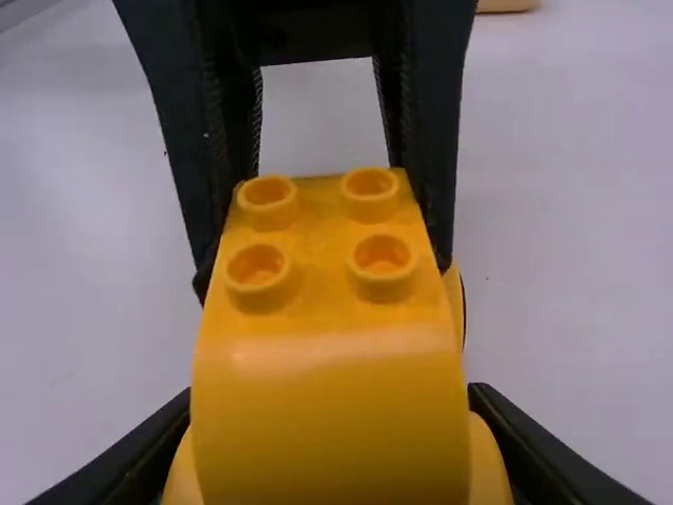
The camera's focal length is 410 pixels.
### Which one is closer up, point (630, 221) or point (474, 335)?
point (474, 335)

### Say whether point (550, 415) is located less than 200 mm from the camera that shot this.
yes

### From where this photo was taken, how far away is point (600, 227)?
156 mm

